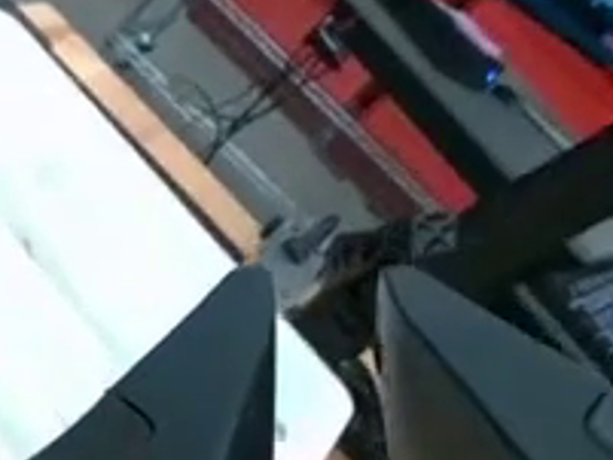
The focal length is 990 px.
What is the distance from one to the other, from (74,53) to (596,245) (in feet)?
2.10

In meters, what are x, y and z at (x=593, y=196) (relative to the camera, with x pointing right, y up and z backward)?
(0.171, 0.022, -0.610)

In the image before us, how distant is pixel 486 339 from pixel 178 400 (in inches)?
1.11

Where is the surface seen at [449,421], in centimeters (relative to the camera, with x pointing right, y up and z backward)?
(1.1, -1.5, -8.1)

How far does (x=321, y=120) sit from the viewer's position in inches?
103.55

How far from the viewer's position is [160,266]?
0.65m

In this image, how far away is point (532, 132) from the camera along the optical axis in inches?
50.71

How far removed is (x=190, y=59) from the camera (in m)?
2.90

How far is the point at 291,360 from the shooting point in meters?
0.69

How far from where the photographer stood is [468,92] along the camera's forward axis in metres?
1.25

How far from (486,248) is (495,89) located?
2.345 feet

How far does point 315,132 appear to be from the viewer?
264.9cm

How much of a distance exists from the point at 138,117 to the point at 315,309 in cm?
25.5

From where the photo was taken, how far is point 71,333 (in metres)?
0.54

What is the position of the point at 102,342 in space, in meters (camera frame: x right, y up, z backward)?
(-0.117, -0.063, -0.562)

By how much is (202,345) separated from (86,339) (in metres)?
0.48

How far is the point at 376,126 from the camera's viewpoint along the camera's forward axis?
254.9 centimetres

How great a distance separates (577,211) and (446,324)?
1.816 feet
